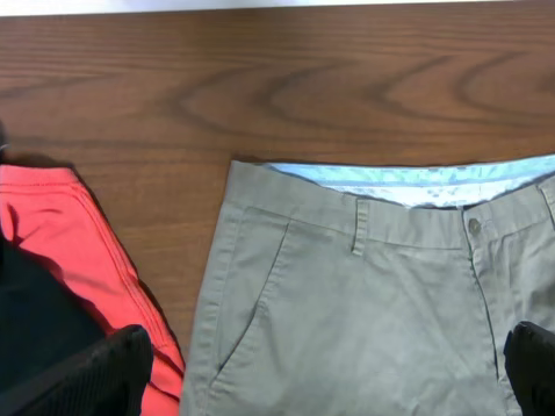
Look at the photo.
[INFO] the red fabric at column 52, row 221 left/right of gripper: left
